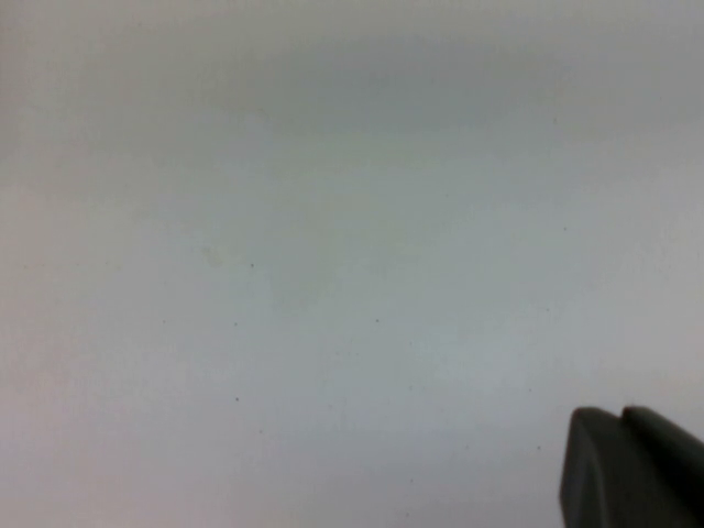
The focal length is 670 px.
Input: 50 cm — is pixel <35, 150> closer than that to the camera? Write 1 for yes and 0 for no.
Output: 1
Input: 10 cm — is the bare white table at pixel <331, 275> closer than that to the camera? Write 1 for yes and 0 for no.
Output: 0
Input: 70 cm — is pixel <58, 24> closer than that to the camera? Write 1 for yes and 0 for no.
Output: 1
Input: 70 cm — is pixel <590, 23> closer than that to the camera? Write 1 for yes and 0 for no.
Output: 1
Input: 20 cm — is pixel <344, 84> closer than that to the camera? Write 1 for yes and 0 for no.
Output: 0
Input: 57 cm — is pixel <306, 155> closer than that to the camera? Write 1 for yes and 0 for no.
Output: 1
